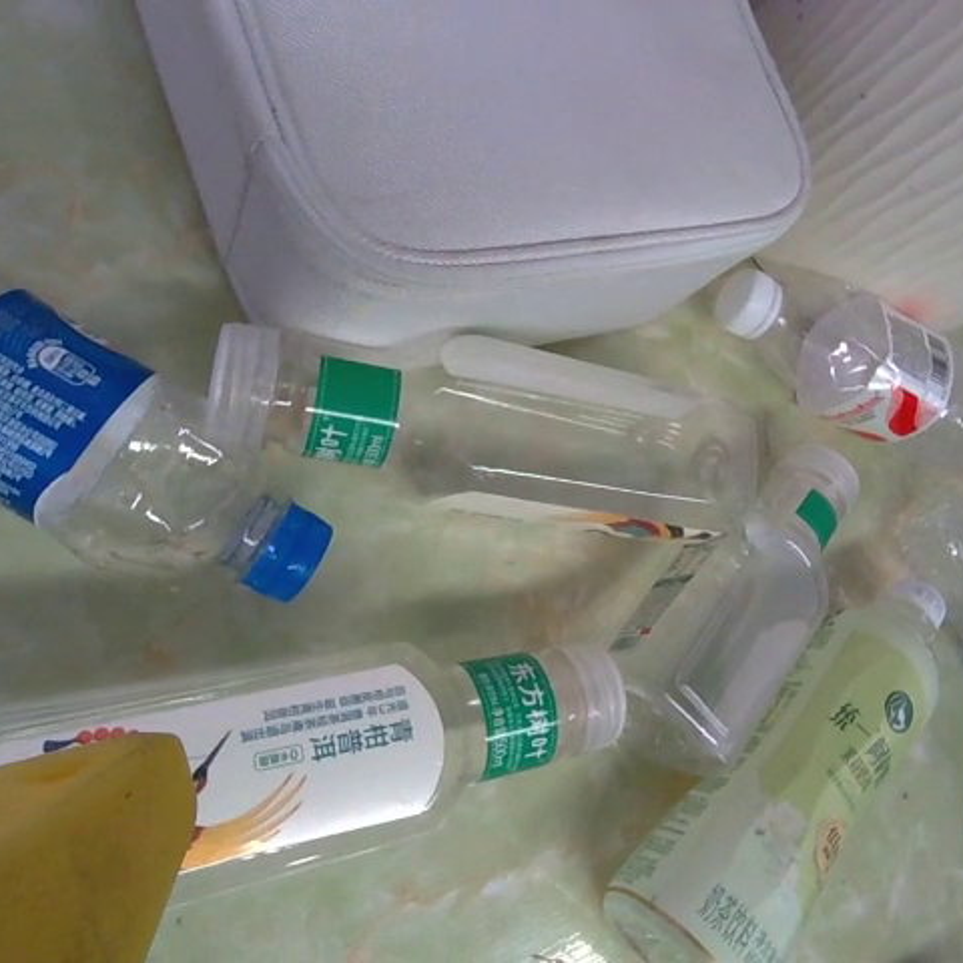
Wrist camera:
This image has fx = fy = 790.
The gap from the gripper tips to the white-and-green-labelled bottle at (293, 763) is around 14.9 cm.
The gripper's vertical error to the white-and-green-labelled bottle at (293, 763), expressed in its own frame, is 9.9 cm down.
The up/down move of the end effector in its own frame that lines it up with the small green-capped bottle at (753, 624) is 13.5 cm down.
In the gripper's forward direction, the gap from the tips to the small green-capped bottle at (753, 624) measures 18.4 cm.
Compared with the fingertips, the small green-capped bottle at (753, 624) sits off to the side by 6.9 cm to the right.
